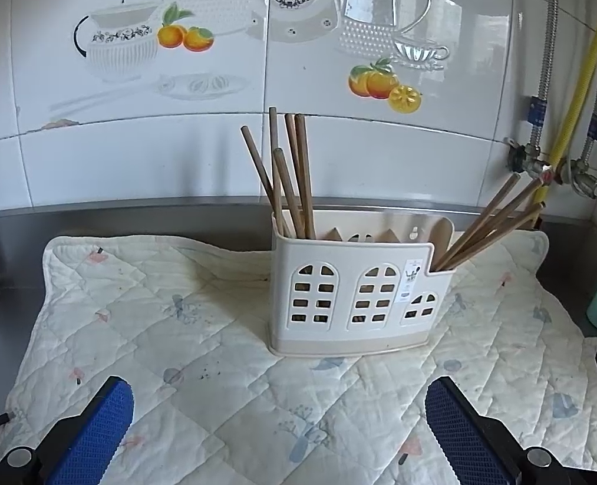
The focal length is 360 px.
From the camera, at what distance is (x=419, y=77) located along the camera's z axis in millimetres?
413

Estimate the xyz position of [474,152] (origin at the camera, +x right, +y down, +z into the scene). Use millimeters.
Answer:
(256, -135, 475)

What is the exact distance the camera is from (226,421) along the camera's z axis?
294 millimetres

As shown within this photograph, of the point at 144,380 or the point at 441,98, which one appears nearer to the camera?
the point at 144,380

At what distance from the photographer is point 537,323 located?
450mm

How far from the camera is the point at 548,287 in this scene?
551 millimetres

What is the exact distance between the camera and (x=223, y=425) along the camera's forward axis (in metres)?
0.290

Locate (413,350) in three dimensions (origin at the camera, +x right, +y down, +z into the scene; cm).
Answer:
(13.6, 12.3, 39.6)

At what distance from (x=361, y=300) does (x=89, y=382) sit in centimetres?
29.1

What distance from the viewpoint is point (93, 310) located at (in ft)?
1.322

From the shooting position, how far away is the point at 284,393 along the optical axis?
0.331 metres

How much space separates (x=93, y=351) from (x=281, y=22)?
42.9 cm

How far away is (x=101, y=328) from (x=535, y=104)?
2.135ft

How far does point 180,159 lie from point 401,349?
0.351 meters

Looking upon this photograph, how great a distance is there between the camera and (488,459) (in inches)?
2.50

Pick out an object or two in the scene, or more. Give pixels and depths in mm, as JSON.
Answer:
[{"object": "utensil holder", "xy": [350, 289], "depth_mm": 340}]

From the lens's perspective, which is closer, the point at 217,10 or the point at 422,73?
the point at 217,10

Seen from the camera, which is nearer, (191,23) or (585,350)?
(191,23)
